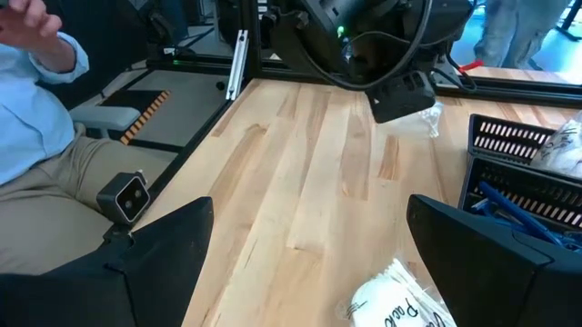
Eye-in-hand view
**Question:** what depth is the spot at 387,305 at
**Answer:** Estimated at 26.1 centimetres.

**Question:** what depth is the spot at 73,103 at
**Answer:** Estimated at 233.6 centimetres.

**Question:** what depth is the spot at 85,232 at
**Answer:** Estimated at 62.1 centimetres.

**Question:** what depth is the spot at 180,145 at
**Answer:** Estimated at 193.6 centimetres.

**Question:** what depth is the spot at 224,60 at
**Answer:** Estimated at 73.2 centimetres.

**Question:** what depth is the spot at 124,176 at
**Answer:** Estimated at 35.0 centimetres.

